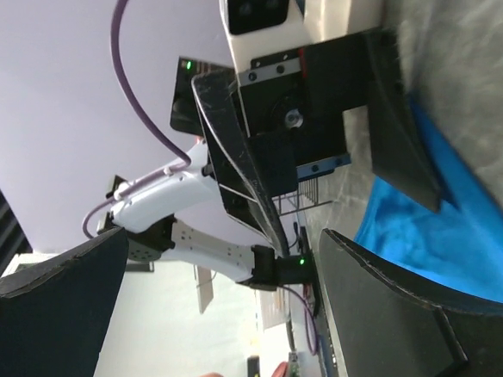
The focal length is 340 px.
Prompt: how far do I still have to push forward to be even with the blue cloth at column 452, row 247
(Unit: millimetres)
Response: Still 21 millimetres.

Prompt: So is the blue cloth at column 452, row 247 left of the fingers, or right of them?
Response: Right, no doubt.

